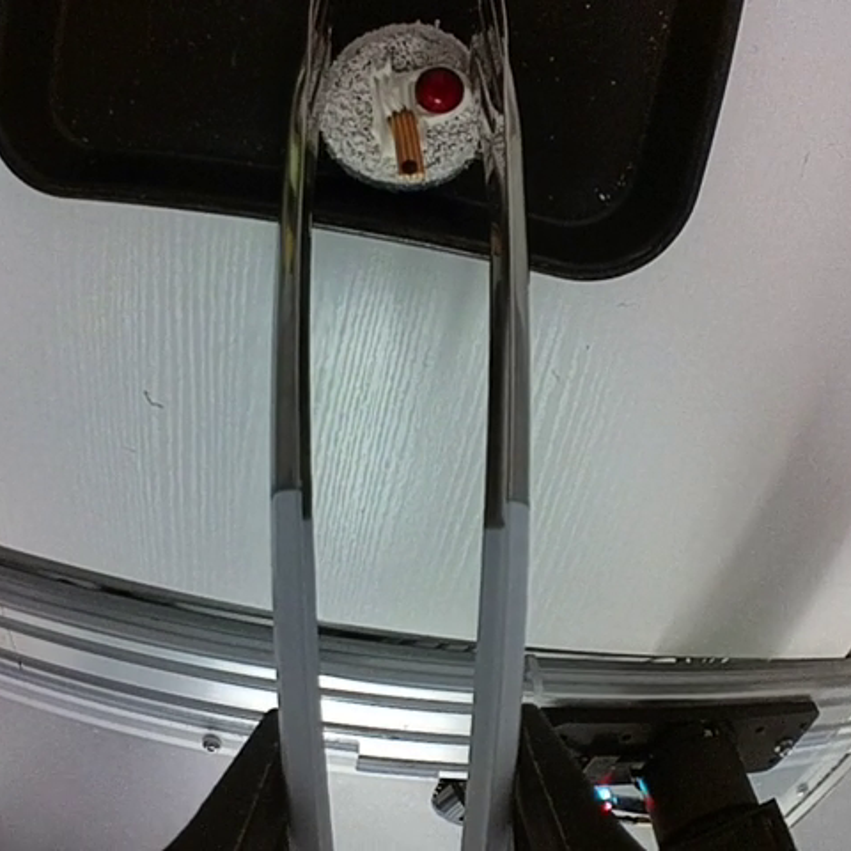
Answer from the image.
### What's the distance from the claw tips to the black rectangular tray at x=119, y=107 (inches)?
About 8.3 in.

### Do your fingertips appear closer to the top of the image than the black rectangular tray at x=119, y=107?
No.

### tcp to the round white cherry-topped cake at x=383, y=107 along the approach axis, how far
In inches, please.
About 4.6 in along the axis.

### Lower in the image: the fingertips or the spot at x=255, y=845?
The spot at x=255, y=845 is lower in the image.

